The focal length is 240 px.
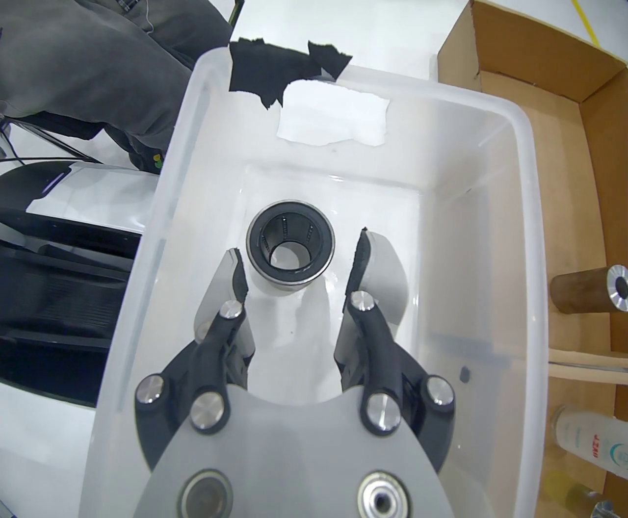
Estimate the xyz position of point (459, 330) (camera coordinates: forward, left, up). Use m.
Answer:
(0.152, -0.103, -0.054)

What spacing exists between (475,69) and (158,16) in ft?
1.590

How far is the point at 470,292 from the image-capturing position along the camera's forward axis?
148mm

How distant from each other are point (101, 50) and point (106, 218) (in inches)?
10.90

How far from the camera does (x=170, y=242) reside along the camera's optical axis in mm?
115

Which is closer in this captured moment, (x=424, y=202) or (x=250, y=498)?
(x=250, y=498)

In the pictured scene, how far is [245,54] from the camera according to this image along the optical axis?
12.6 cm

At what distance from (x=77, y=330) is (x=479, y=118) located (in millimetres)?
704

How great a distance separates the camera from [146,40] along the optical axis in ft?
1.017

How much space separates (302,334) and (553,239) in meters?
0.269

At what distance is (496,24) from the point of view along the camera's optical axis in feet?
0.690

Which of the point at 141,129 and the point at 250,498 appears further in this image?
the point at 141,129

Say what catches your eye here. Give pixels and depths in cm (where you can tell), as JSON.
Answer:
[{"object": "torn white label", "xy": [333, 117], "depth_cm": 15.9}, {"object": "linear bearing", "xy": [292, 239]}, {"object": "clear plastic bin", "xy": [520, 205]}]

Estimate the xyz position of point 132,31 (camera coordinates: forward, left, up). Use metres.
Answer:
(0.298, 0.244, 0.308)

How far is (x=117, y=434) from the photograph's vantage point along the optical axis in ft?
0.289

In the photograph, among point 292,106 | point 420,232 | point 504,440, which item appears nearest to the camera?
point 504,440

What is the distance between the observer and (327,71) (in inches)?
5.08

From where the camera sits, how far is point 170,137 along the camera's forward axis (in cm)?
39.0
